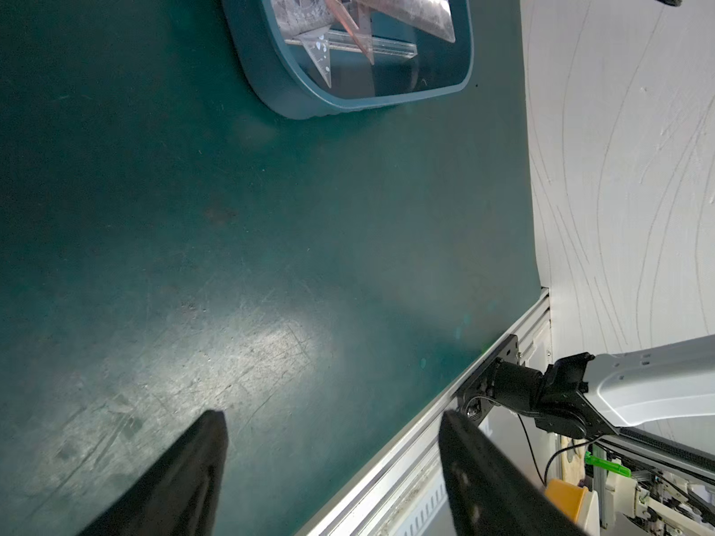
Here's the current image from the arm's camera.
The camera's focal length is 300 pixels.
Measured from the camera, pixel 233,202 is 8 in away.
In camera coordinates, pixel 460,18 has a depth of 12 in.
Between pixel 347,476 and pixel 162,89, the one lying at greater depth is pixel 347,476.
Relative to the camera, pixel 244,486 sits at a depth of 9 in.
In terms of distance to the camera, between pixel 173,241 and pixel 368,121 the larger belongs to pixel 368,121.
